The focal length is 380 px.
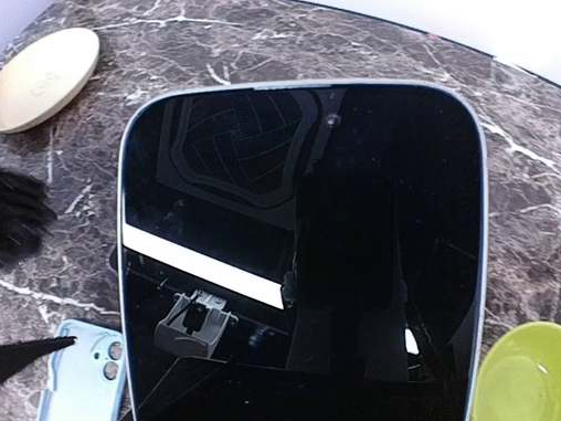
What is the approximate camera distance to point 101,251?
1.069 feet

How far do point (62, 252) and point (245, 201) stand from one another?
330 mm

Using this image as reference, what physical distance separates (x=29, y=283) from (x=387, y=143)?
37.3 cm

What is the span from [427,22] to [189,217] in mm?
513

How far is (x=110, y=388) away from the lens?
0.870 feet

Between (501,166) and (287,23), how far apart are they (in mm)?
320

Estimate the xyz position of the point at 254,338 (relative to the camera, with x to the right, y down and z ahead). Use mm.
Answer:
(-5, 25, 71)

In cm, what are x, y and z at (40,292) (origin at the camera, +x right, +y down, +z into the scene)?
(-23.2, 7.5, 31.0)

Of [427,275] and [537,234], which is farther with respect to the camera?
[537,234]

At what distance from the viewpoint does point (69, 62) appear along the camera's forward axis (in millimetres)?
462

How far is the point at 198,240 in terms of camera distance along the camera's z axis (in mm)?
75

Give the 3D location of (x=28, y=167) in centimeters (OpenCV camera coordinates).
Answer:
(-30.2, -5.5, 38.5)

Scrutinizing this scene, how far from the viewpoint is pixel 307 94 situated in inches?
2.84

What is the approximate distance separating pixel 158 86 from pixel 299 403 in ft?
1.405

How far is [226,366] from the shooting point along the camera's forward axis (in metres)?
0.071

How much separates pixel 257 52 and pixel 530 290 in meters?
0.394

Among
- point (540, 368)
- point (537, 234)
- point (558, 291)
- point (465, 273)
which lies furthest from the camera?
point (537, 234)

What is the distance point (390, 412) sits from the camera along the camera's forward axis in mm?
66

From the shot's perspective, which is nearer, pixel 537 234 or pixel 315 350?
pixel 315 350

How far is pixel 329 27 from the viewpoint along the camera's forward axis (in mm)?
455

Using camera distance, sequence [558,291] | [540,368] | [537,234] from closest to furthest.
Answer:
[540,368] < [558,291] < [537,234]

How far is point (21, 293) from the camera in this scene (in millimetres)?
310

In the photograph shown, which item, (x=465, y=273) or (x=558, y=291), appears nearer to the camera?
(x=465, y=273)
